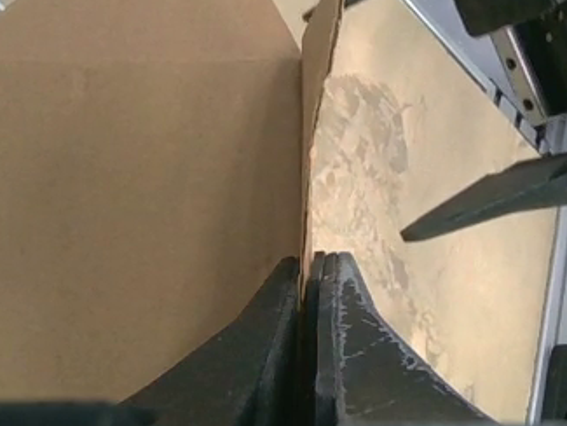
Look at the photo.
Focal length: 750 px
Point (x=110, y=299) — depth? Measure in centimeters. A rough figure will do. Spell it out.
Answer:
Eighteen centimetres
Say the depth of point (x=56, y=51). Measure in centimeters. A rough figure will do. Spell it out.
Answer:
Nineteen centimetres
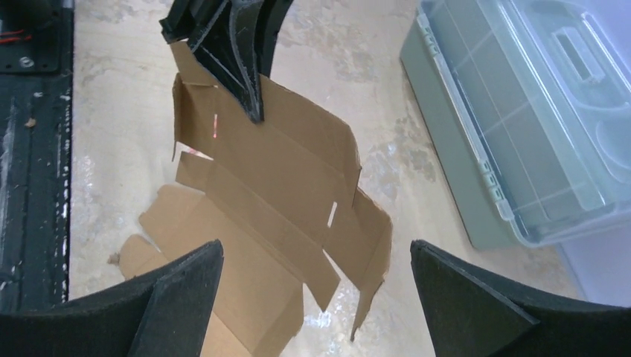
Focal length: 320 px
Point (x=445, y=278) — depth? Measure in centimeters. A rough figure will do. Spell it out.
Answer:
Eleven centimetres
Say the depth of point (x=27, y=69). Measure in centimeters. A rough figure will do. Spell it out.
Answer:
Forty-four centimetres
